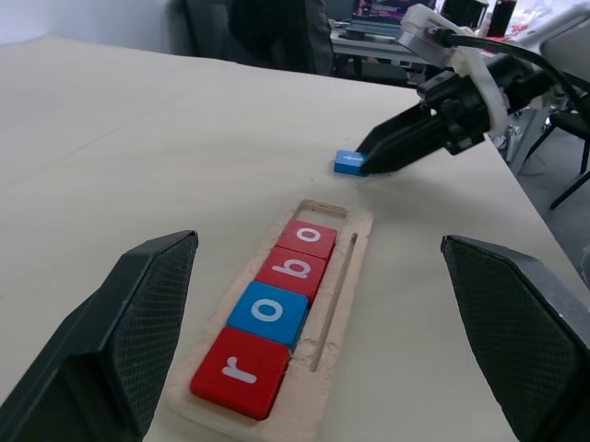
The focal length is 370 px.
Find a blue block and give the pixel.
(x=350, y=163)

